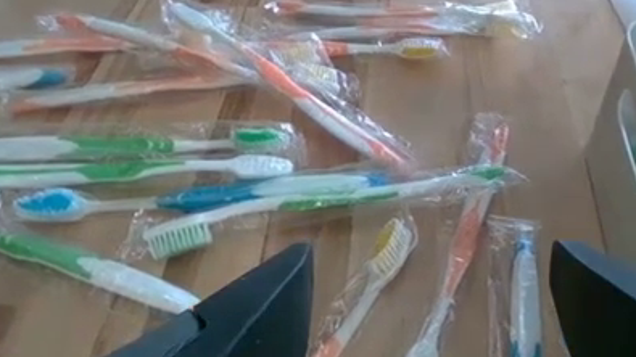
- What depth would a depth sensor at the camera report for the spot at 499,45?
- 363 millimetres.
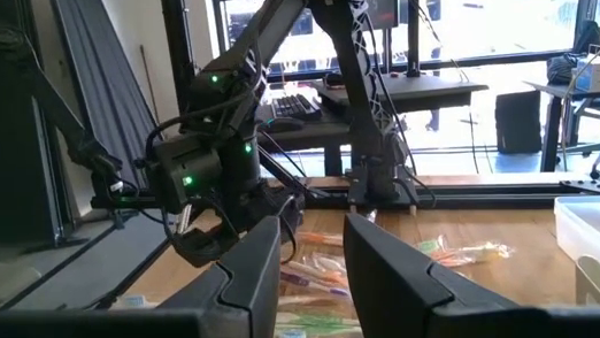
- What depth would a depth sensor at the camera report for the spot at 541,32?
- 3256 millimetres.
